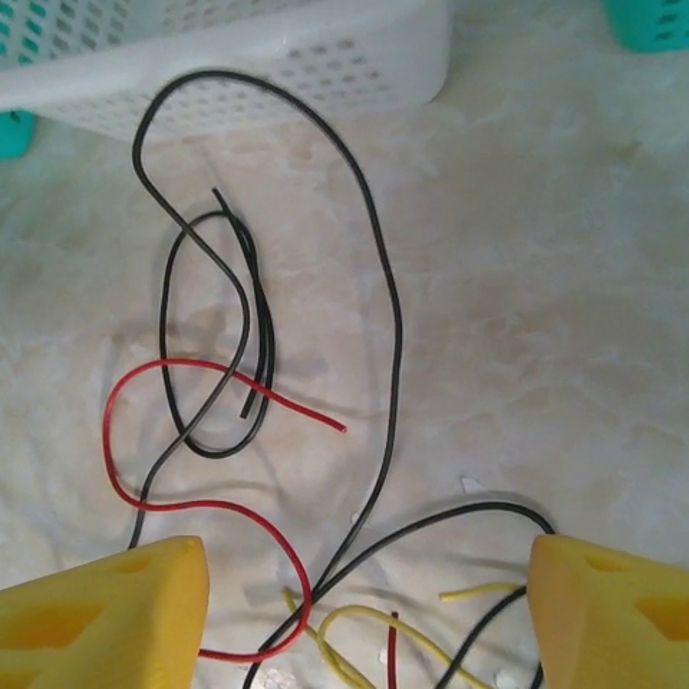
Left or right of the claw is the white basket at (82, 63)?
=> left
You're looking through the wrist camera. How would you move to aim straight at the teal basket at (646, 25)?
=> 107 millimetres to the right, then 92 millimetres up
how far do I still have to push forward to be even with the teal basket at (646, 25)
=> 176 millimetres
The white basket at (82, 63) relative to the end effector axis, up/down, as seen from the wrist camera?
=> 78 millimetres up
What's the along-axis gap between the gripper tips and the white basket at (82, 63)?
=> 163 millimetres
